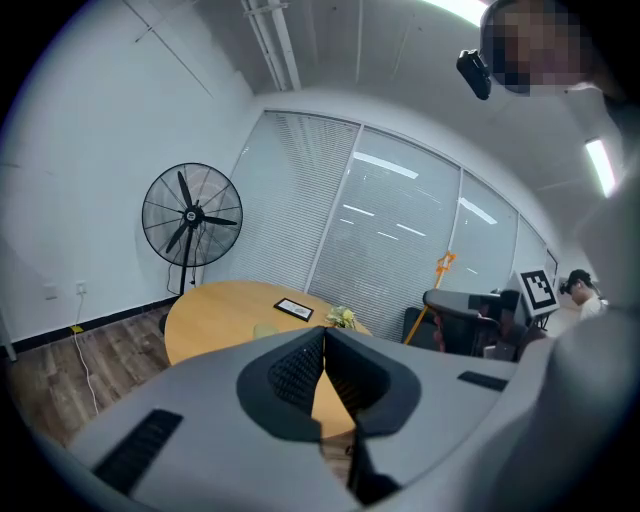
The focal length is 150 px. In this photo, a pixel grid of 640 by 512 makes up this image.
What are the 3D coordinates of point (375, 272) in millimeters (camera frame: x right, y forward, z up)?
(442, 1190, -147)

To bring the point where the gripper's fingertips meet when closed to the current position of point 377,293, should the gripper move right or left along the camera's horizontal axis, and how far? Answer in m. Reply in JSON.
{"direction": "right", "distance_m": 0.458}

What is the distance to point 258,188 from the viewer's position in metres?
1.269

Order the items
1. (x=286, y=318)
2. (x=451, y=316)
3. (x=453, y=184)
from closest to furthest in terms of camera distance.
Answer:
(x=451, y=316), (x=286, y=318), (x=453, y=184)

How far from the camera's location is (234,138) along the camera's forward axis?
1193 mm

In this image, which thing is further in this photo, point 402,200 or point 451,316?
point 402,200

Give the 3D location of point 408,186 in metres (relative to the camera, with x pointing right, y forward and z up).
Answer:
(0.760, 1.148, 0.596)

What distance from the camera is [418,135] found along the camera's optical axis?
44.04 inches

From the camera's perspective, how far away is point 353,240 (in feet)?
3.945

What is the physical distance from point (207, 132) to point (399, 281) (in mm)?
2169

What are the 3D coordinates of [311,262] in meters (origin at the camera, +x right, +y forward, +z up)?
(-0.082, 1.238, -0.065)

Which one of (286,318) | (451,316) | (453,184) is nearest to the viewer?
(451,316)

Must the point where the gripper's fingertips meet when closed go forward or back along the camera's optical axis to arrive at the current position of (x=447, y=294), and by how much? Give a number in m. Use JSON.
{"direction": "forward", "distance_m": 0.057}

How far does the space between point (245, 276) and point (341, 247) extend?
2.960 ft

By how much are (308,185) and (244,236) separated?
0.734 metres

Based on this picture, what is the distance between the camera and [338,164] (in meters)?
1.201

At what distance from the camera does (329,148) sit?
1205 millimetres

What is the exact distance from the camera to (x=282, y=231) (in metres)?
1.256

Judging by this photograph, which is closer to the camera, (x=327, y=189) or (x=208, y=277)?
(x=327, y=189)

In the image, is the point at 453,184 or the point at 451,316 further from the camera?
the point at 453,184

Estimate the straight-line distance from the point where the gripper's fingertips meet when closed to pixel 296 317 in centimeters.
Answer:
70.6

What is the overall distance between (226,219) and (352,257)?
3.485 ft

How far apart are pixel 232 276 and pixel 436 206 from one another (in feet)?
6.525

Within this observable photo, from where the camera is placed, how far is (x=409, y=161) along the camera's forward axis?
1.140 m

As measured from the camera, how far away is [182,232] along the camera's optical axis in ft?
2.854

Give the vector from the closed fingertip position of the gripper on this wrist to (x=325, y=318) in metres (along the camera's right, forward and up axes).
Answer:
(0.016, 0.728, -0.319)

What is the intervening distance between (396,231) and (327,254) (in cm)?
60.5
